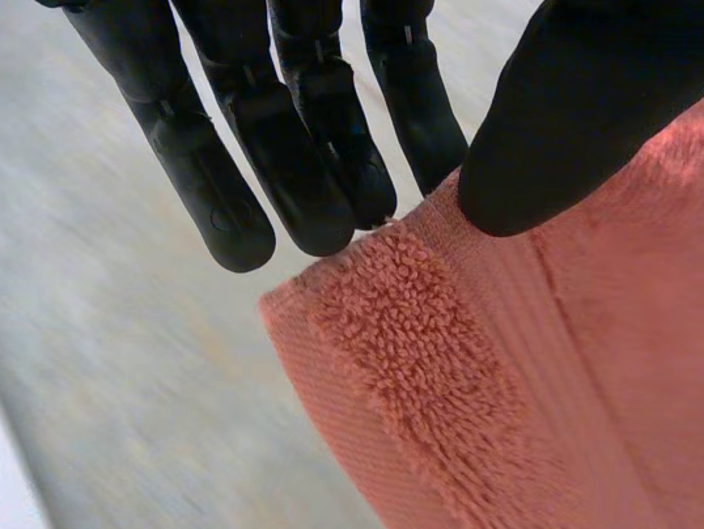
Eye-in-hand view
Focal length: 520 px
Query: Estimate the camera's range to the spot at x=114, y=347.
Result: 58.7 centimetres.
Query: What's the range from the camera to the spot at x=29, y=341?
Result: 60.1 centimetres.
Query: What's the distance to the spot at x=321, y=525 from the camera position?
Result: 49.2 centimetres.
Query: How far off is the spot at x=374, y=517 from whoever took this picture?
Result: 48.7 centimetres.
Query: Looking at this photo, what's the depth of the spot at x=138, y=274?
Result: 61.4 centimetres.
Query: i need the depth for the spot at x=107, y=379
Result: 57.5 centimetres.
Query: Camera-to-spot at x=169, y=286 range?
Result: 60.5 centimetres.
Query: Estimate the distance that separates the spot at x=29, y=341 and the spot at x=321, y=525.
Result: 38.9 centimetres.
